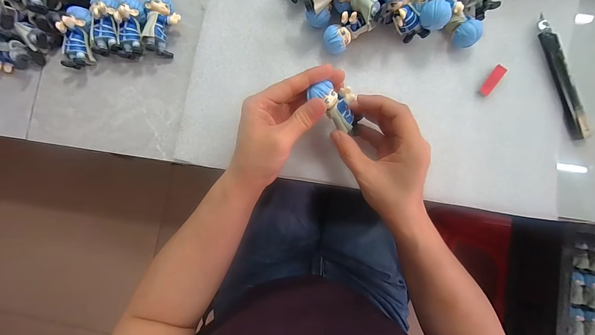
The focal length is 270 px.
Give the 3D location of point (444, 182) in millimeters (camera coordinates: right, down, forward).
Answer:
(158, 16, 294)

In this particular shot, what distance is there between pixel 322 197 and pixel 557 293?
404 millimetres

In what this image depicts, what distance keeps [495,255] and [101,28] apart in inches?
37.12

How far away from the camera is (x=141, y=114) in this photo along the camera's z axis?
0.302 meters

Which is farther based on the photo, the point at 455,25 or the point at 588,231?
the point at 588,231

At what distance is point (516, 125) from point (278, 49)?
0.275 m

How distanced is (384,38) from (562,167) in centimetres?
23.6

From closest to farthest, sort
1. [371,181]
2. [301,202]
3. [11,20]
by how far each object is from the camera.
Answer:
[371,181] < [11,20] < [301,202]

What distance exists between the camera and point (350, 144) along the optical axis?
0.832ft

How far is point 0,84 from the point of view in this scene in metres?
0.308

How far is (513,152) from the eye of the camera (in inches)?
11.59

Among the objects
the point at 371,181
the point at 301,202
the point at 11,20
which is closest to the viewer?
the point at 371,181

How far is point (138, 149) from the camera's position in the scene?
0.303 metres

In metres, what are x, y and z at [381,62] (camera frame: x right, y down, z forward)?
(0.093, -0.117, 0.304)

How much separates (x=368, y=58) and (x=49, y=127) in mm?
360

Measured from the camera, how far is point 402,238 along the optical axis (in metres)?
0.260

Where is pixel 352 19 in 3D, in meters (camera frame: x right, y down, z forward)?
(0.055, -0.147, 0.273)

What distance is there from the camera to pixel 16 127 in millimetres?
303

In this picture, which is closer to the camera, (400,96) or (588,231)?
(400,96)

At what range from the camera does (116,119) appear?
303 mm

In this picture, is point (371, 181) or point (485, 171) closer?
point (371, 181)

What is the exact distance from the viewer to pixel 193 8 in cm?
31.3

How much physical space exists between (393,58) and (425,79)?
42 mm
